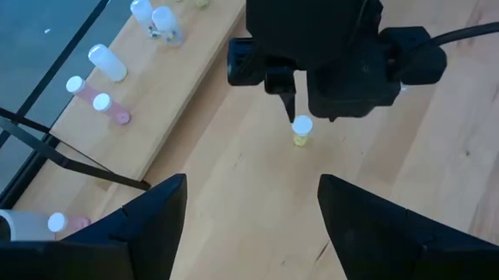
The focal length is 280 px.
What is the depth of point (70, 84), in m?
0.41
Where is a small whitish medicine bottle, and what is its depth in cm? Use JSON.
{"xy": [105, 59], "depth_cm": 43.3}
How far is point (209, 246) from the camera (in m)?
0.40
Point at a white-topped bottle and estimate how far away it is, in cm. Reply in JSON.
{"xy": [105, 105], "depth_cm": 39.0}
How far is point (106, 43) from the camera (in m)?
1.77
